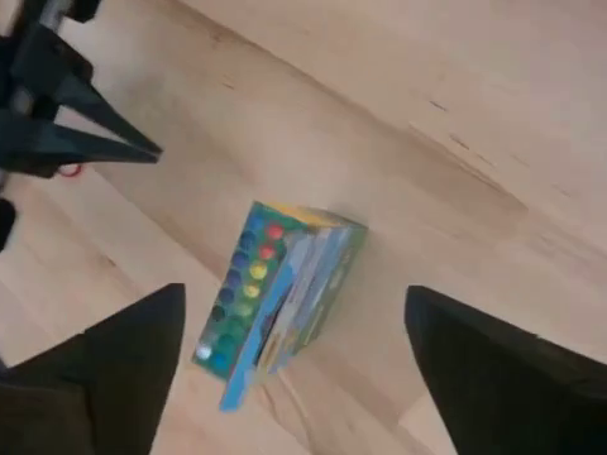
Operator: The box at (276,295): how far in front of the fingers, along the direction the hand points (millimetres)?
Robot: 36
